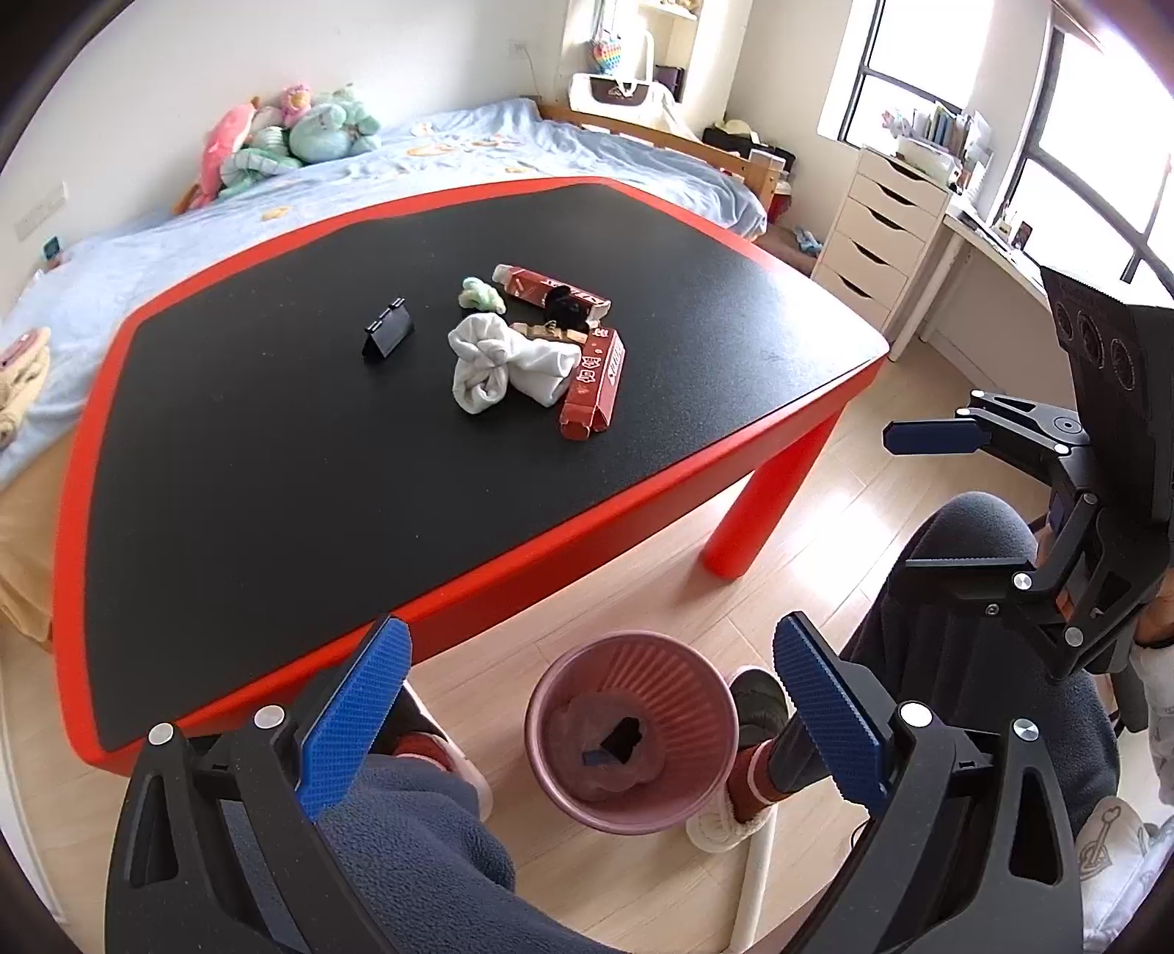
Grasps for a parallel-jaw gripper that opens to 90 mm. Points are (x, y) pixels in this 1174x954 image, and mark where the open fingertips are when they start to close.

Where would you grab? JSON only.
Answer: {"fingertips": [[359, 366], [421, 309]]}

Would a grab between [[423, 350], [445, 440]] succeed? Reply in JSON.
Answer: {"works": false, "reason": "slips"}

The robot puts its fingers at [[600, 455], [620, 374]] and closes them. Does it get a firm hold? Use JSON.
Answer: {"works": false, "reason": "slips"}

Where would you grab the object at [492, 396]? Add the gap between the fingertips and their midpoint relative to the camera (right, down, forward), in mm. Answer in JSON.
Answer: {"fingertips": [[446, 405], [542, 337]], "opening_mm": 79, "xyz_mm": [-51, -71, 236]}

